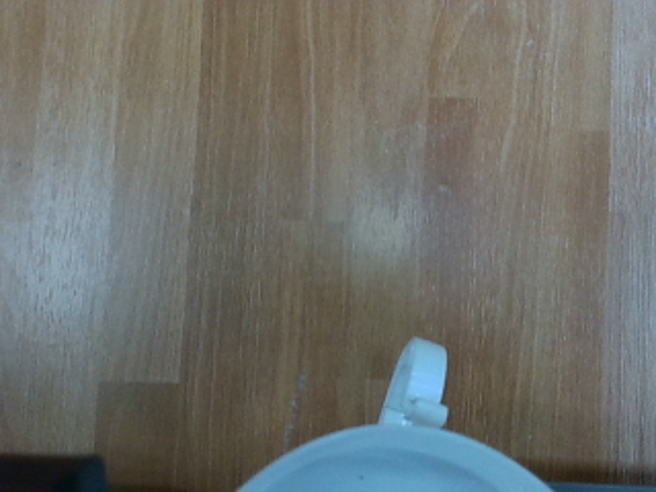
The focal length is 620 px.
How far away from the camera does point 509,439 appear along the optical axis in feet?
0.722

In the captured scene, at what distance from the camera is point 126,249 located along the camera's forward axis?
218mm

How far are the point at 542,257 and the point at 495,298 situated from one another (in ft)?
0.073

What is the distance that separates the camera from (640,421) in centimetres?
22.2

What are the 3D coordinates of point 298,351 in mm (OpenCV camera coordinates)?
(-14, 37, 219)

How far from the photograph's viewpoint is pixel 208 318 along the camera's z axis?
21.8 cm

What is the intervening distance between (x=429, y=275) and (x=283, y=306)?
0.172 ft

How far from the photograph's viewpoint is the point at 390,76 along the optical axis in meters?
0.224

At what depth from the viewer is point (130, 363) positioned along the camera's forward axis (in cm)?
21.6

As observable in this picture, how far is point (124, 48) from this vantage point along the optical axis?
22.1 centimetres

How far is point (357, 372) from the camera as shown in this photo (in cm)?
21.9

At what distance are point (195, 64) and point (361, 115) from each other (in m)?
0.061

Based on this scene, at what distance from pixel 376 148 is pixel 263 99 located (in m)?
0.044

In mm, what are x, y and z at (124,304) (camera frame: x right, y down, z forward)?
(-74, 21, 217)

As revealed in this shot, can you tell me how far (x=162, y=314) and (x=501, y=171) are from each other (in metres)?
0.129

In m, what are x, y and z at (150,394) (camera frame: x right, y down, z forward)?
(-0.064, 0.051, 0.216)

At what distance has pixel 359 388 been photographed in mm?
219

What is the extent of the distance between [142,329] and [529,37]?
17.2 cm
